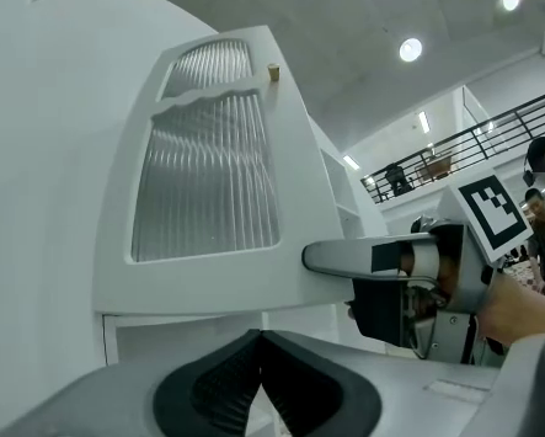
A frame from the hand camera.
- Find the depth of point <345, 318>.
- 0.889 m.
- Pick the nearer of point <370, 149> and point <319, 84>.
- Point <319, 84>.
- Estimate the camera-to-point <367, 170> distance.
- 5.010 m.
